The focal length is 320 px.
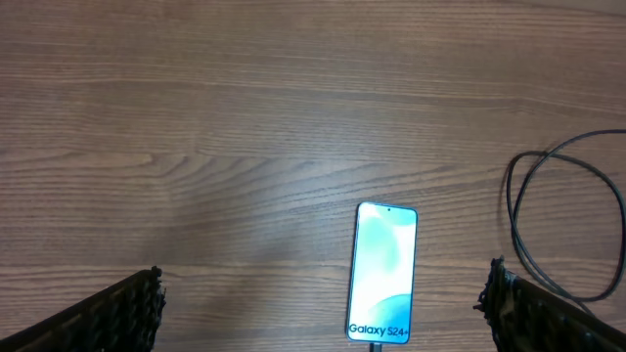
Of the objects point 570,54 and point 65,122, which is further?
point 570,54

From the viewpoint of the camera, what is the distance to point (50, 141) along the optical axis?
1.137 ft

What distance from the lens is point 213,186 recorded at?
367mm

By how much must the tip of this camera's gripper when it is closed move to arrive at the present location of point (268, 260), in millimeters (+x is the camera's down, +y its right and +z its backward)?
(62, -51, -268)

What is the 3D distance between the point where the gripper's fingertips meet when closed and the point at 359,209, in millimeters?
292

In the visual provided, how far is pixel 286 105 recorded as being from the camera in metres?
0.396

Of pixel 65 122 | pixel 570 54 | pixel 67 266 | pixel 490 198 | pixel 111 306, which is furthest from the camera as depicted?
pixel 570 54

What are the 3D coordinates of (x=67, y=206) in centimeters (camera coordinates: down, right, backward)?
(3.2, -26.6, -33.9)

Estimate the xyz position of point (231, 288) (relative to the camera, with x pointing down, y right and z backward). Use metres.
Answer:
(0.125, -0.092, -0.353)

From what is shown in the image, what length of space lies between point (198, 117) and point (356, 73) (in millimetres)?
208

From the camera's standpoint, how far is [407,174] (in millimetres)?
406

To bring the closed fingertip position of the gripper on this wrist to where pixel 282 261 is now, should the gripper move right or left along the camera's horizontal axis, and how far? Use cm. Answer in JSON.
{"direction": "left", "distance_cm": 3.5}

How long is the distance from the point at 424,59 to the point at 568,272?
34.6 cm

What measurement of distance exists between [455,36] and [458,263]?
314mm

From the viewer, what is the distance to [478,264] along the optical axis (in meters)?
0.403

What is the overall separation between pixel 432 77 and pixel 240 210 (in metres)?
0.311

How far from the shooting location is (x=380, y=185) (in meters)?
0.399

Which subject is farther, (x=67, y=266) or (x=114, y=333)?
(x=67, y=266)

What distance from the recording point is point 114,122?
14.19 inches

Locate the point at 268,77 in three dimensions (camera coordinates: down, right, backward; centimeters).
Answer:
(-12.4, -5.7, -39.8)

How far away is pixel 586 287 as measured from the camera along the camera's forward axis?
42.1 centimetres

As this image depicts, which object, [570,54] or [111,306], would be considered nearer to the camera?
[111,306]

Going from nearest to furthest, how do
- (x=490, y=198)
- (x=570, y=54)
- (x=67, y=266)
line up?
(x=67, y=266)
(x=490, y=198)
(x=570, y=54)

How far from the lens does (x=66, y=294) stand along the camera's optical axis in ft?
1.071

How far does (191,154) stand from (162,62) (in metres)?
0.120

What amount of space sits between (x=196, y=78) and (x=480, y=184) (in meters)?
0.388

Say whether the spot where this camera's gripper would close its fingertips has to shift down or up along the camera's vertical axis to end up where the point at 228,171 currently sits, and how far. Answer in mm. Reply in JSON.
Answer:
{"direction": "up", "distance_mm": 40}
